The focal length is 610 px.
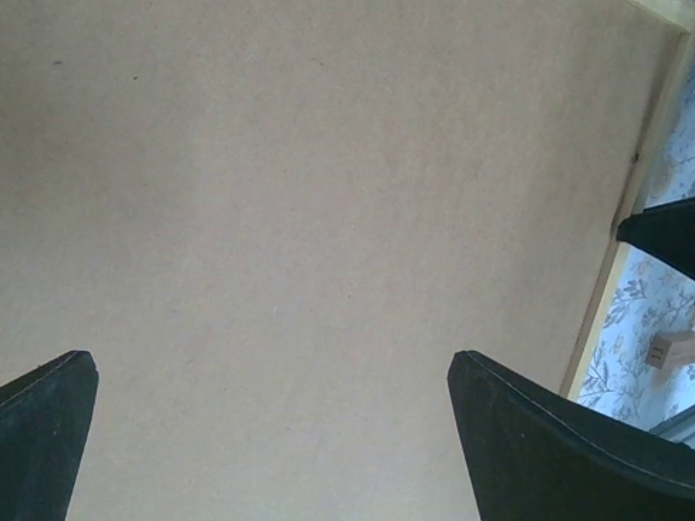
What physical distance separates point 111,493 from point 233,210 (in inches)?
4.94

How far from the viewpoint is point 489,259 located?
350 mm

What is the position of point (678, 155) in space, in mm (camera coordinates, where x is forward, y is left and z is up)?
(451, -229, 73)

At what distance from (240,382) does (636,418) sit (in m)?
0.431

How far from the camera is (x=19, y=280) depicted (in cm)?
19.0

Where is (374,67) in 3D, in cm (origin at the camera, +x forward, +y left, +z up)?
(25.7, -1.0, 8.0)

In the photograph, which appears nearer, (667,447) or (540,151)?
(667,447)

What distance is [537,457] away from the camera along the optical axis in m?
0.102

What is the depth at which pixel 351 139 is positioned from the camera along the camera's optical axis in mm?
261

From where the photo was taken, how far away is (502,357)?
1.283 feet

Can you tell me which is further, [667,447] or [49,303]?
[49,303]

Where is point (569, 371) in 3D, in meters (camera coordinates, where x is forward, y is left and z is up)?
(0.451, -0.156, -0.079)

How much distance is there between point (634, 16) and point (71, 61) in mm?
315

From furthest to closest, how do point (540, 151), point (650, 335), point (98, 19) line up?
point (650, 335) > point (540, 151) > point (98, 19)

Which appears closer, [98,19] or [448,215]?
[98,19]

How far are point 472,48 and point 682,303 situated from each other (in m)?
0.362

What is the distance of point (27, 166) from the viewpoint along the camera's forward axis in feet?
0.597

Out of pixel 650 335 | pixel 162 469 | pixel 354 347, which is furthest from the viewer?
pixel 650 335

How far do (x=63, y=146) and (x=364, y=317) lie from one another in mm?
161

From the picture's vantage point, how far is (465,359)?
0.468 feet

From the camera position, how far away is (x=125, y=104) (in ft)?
0.644

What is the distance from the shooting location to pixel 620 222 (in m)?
0.427

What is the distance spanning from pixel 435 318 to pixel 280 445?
0.353 feet
